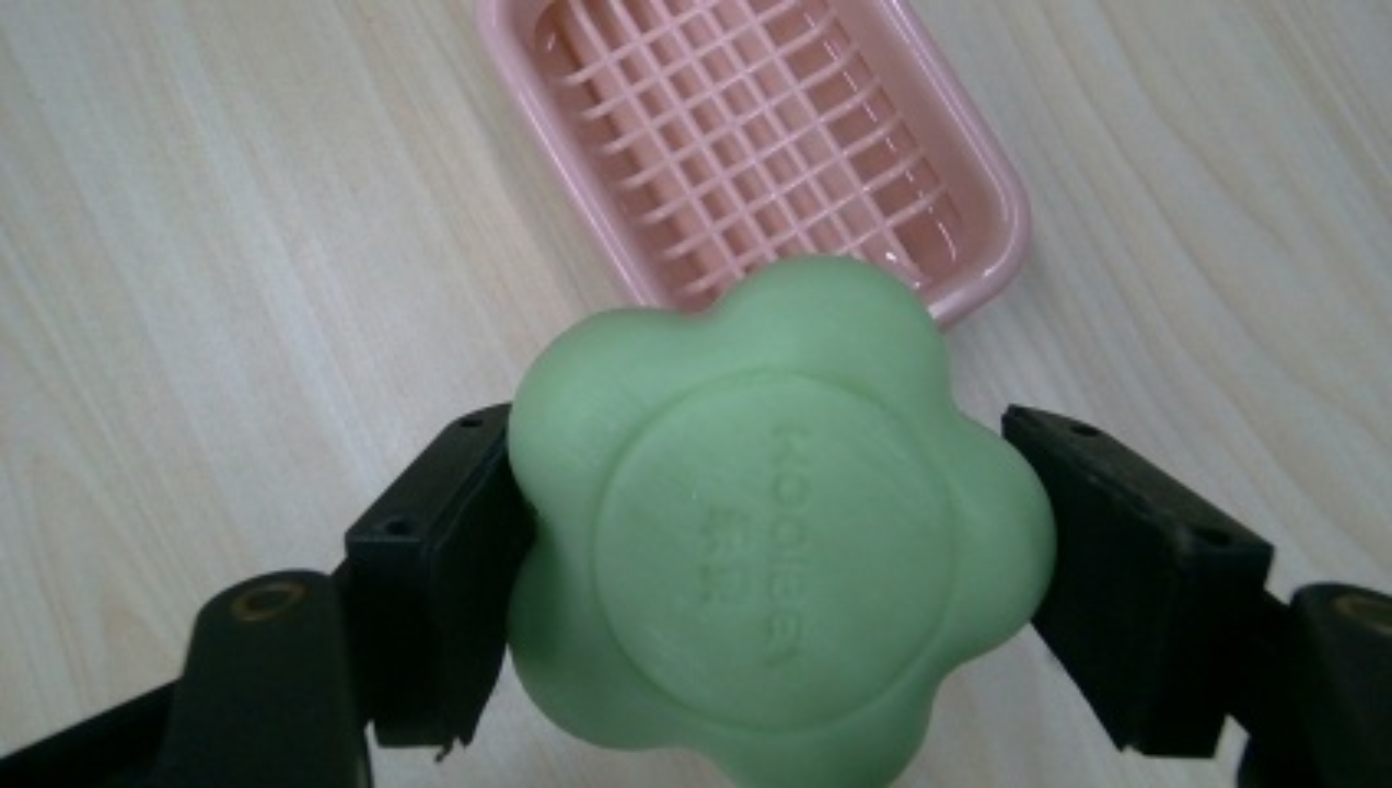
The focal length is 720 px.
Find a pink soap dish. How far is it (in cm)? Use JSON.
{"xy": [756, 139], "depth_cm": 17.0}
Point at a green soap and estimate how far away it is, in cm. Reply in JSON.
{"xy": [773, 533], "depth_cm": 6.6}
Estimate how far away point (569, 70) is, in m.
0.172
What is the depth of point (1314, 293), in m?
0.178
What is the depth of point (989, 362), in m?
0.179
